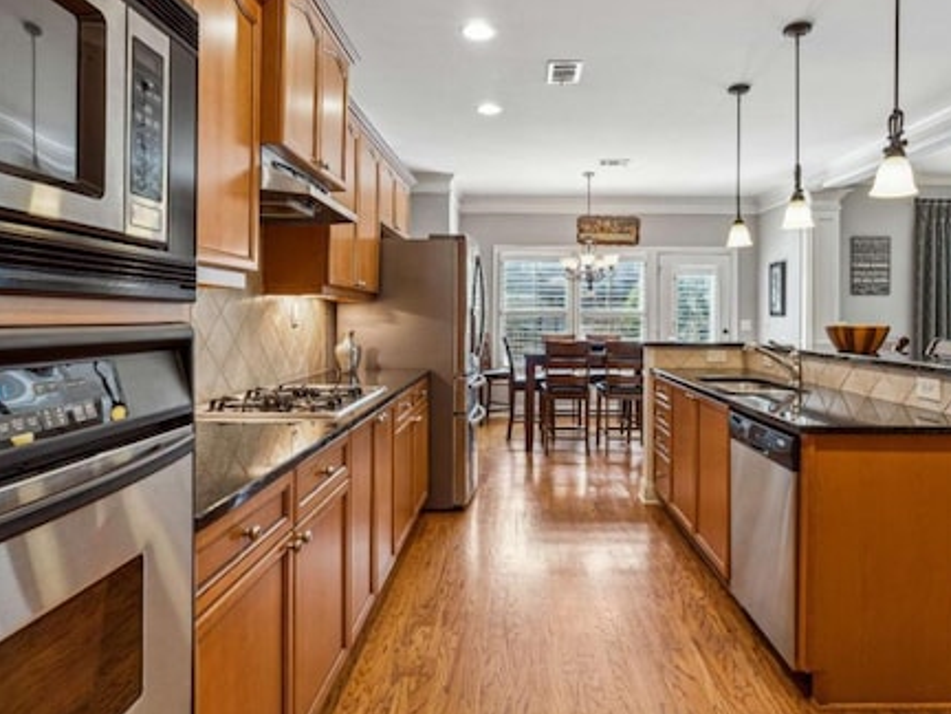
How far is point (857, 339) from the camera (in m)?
2.98
